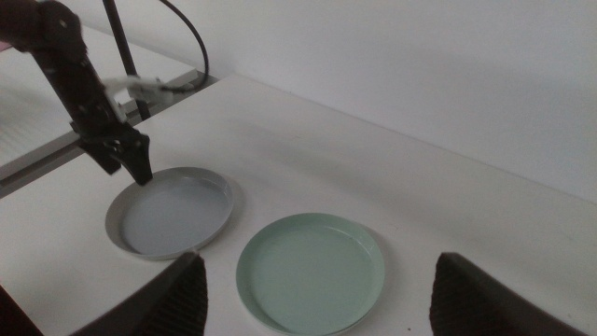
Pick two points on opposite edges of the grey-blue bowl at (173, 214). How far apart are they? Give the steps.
Physical size ≈ 18.6 cm
Edge pixels: (113, 243), (231, 184)
Apparent size = √((231 - 113)² + (243 - 184)²) = 132 px
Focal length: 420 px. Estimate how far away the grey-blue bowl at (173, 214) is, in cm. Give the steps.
Distance from the camera = focal length × physical size / apparent size = 420 × 18.6 / 132 = 59.2 cm
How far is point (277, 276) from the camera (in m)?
0.536
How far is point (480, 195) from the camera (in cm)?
62.9
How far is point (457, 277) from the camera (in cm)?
10.1
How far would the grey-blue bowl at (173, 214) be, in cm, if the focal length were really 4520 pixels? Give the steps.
Distance from the camera = focal length × physical size / apparent size = 4520 × 18.6 / 132 = 636.9 cm
